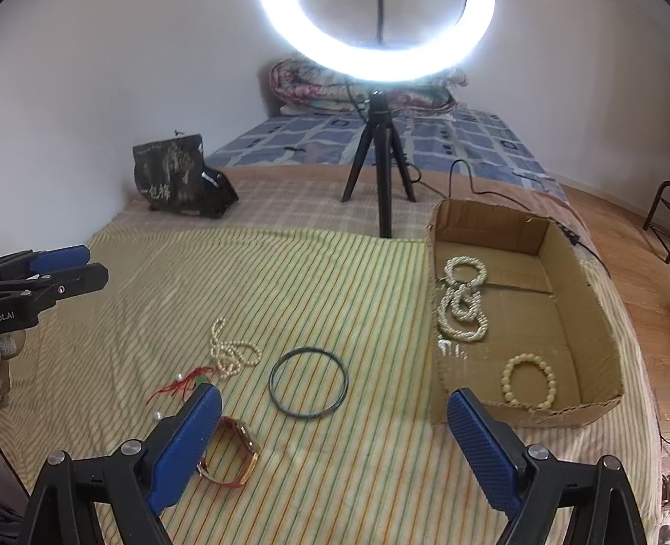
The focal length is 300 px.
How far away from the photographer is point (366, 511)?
16.2 cm

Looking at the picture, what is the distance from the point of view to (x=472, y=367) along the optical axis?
23.6cm

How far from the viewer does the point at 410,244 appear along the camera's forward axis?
1.270ft

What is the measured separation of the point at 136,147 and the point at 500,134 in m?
1.146

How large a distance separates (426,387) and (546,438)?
0.411 feet

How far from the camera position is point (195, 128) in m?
0.764

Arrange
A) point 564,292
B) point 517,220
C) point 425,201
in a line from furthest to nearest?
point 425,201, point 517,220, point 564,292

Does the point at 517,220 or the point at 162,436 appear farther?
the point at 517,220

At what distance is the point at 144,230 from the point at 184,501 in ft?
1.551

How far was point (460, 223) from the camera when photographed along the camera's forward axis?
36.0 cm

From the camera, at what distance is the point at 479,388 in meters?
0.220

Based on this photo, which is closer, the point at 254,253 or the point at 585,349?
the point at 585,349

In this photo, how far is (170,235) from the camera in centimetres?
43.6

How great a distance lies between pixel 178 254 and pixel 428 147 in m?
0.666

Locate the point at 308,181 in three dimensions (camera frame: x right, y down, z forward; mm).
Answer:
(-50, -173, 549)

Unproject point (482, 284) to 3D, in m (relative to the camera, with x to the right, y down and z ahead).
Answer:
(0.163, 0.010, 0.305)

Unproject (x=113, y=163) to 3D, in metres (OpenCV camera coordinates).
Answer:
(-0.504, -0.267, 0.519)

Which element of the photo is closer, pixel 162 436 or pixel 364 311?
pixel 162 436

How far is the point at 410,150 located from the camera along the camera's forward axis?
71.6 centimetres

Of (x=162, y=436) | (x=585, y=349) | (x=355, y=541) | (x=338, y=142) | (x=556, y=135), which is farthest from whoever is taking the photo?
(x=556, y=135)

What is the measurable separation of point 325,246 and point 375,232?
0.079 meters

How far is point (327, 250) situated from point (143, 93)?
2.134 ft

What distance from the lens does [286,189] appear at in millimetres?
531
